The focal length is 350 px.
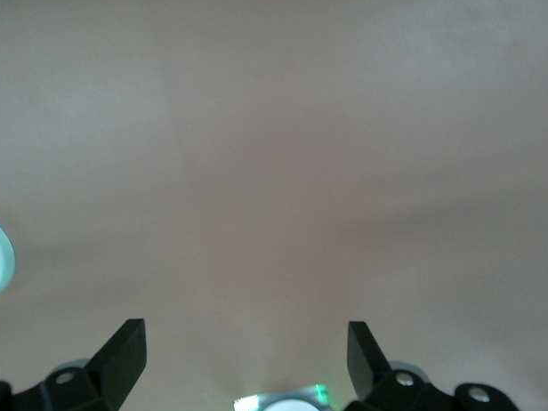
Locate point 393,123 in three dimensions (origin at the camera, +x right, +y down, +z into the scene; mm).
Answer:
(206, -141, 590)

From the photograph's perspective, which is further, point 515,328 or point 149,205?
point 515,328

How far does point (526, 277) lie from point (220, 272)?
0.592m

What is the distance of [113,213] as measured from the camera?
0.616 m

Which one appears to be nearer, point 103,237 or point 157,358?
point 103,237

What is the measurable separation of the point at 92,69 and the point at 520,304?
2.954 ft

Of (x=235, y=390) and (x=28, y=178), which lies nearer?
(x=28, y=178)

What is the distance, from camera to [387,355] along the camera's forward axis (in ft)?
2.294

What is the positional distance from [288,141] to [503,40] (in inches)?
15.37

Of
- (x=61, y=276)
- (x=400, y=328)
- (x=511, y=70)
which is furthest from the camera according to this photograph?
(x=400, y=328)

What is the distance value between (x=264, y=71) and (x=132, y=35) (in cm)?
21.9

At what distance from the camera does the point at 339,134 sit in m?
0.592

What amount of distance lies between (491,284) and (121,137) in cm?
74.1

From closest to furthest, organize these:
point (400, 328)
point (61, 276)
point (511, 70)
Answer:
point (511, 70) → point (61, 276) → point (400, 328)

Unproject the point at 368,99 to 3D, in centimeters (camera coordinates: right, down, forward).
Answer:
(16.0, -18.0, 58.0)

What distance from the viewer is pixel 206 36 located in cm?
55.1

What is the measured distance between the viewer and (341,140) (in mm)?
594

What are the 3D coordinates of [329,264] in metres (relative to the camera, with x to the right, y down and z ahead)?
(0.104, 0.111, 0.649)

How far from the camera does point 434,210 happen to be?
0.628 meters

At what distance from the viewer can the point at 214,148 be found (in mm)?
592

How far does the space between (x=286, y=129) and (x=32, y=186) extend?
18.06 inches

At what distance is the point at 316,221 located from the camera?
2.060ft

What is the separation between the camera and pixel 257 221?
0.626 metres
